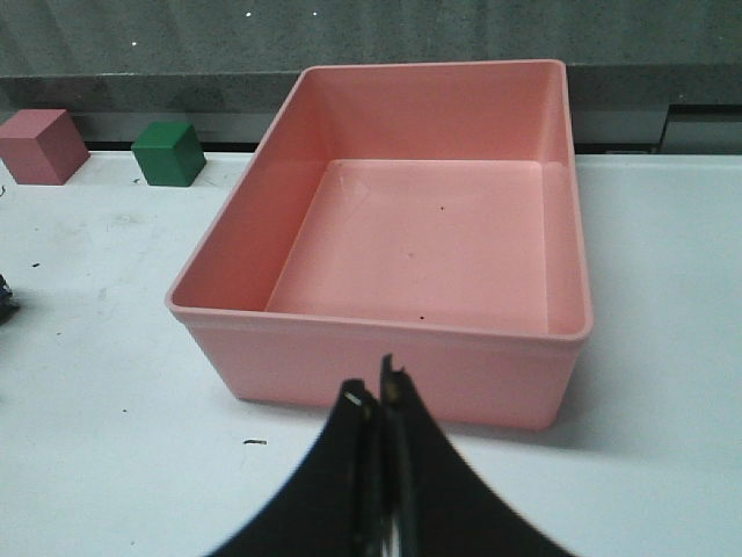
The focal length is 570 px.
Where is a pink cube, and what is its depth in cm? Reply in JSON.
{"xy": [42, 147], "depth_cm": 61.0}
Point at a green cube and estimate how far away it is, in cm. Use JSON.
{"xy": [168, 153], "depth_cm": 58.3}
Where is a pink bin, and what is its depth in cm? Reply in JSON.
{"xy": [400, 219], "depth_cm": 52.5}
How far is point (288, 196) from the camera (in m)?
0.503
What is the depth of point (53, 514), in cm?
35.8
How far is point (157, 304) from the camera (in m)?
0.486
